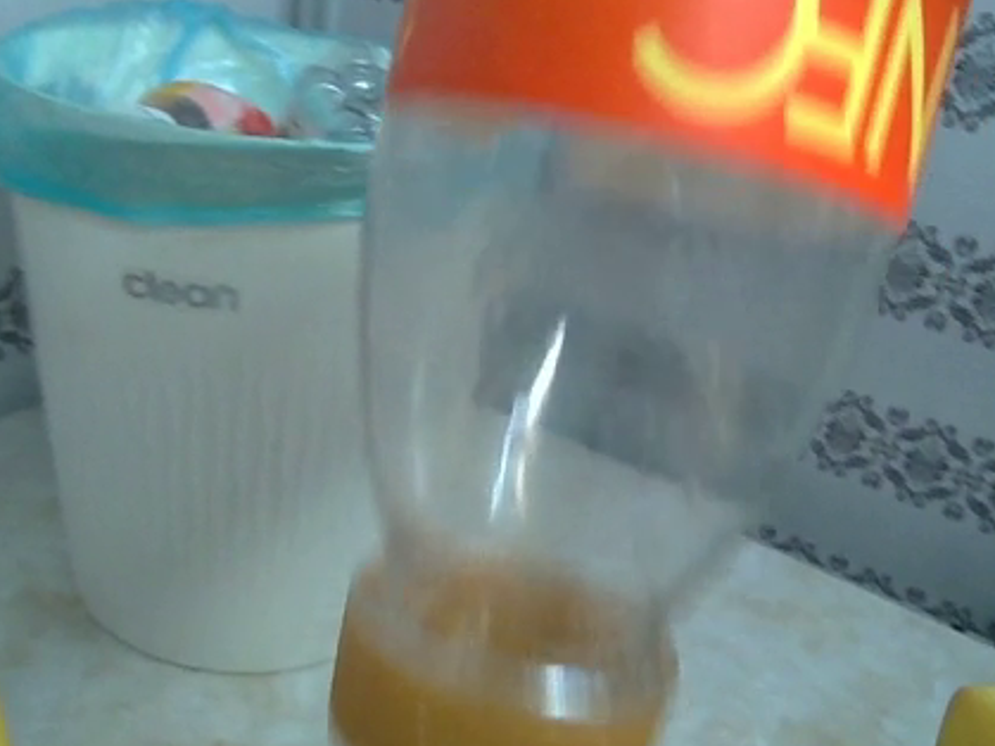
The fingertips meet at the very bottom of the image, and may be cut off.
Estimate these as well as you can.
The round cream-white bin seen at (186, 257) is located 31.1 centimetres from the end effector's fingertips.
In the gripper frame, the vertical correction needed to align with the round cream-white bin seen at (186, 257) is 4.5 centimetres down.
